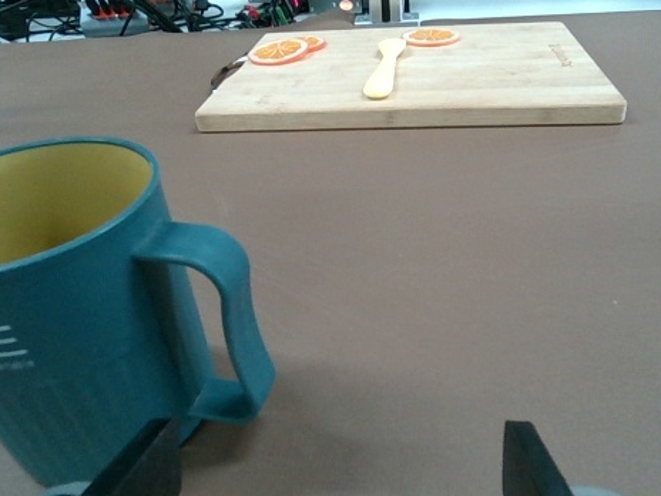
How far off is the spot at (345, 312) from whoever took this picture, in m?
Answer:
0.257
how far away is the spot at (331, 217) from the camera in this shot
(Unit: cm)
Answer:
32.7
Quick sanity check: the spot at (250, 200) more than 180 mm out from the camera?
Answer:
yep
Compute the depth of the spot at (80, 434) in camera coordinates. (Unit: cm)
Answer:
18.0
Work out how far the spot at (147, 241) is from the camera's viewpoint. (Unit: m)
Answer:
0.165
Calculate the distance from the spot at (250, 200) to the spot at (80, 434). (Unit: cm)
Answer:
19.6
